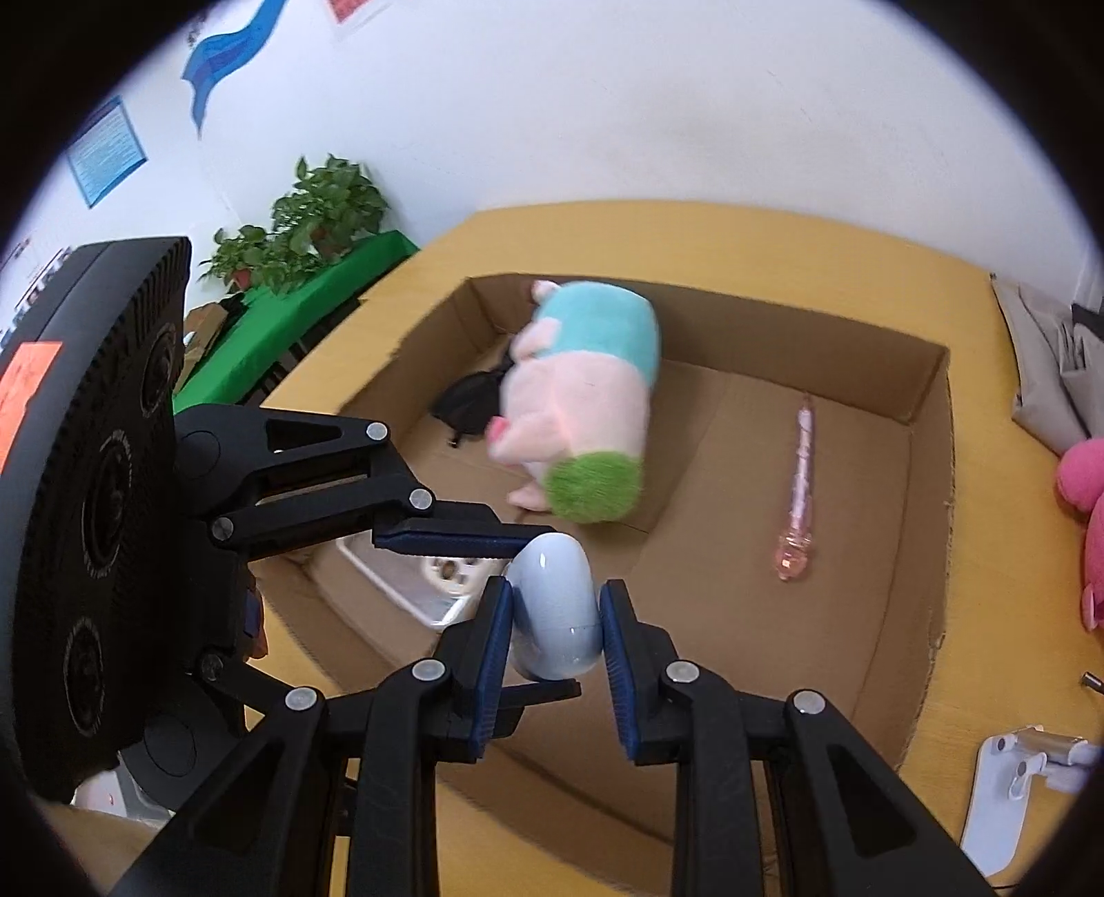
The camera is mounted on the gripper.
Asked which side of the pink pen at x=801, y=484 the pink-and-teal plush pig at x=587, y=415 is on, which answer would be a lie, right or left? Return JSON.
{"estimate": "right"}
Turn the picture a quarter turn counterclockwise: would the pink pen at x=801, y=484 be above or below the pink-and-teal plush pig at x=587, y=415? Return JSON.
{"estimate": "above"}
